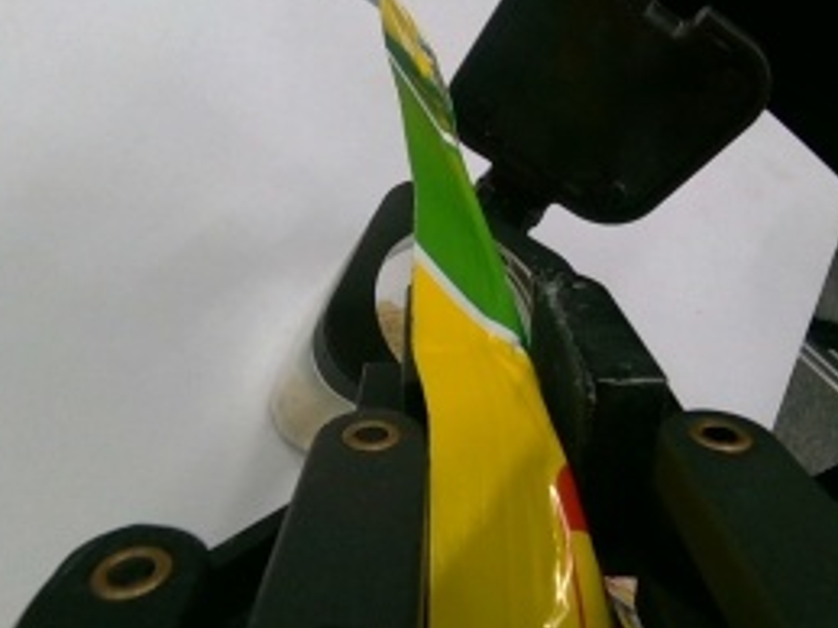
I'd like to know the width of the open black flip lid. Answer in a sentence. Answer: That'd be about 2.8 in.
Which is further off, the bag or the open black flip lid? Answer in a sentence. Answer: The open black flip lid sits farther back.
